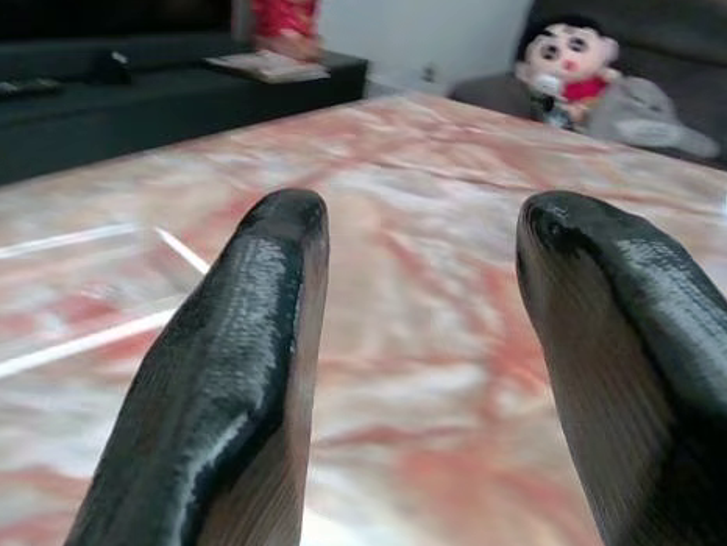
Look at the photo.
Q1. Of the tray at pixel (x=5, y=304) and the surface at (x=445, y=317), which is a longer way from the camera?
A1. the surface at (x=445, y=317)

Q2. From this vantage point, how far off is the surface at (x=397, y=375)?
A2. 0.332 meters

Q3. How far is the surface at (x=431, y=136) from where the picture was taken?
A3. 0.739 meters

Q4. What's the depth of the surface at (x=133, y=301) in this frame?
A4. 0.352 meters

Q5. What's the camera's distance to the surface at (x=306, y=167)?
A5. 0.582 meters

Q6. Depth order question: does the surface at (x=431, y=467) come after the surface at (x=56, y=198) going away from the camera?
A6. no

